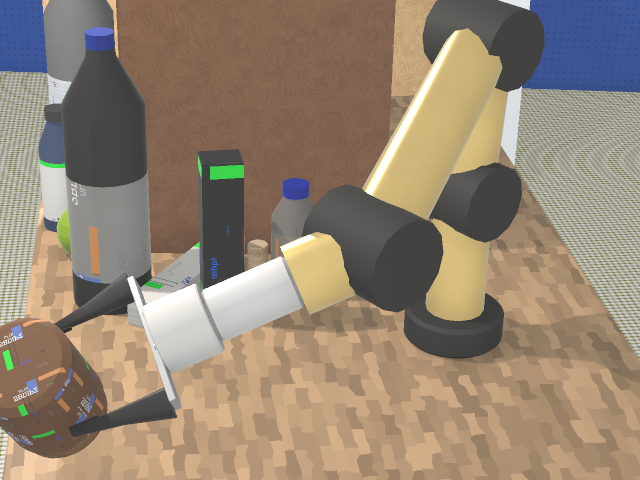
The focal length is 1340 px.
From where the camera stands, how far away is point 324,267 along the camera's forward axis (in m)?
1.086

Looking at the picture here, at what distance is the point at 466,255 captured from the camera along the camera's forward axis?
1378mm

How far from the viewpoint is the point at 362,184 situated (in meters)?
1.576

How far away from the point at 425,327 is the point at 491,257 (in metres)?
0.249

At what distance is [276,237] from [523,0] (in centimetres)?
242.5

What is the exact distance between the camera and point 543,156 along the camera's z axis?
14.109 feet

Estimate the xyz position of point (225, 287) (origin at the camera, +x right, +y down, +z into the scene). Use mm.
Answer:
(-78, 39, 1100)

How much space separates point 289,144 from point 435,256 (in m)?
0.480

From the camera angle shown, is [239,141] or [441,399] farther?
[239,141]

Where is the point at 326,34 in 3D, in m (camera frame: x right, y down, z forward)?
(0.007, -0.230, 1.494)

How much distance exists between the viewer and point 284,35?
1.494 meters

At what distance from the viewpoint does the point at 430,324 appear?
1404mm

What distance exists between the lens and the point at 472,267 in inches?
54.58

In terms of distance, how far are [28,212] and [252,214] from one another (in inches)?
93.48

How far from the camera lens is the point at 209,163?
1385mm

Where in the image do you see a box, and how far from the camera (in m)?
(220, 215), 1.413 m

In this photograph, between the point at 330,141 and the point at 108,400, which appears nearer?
the point at 108,400

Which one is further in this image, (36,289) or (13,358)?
(36,289)
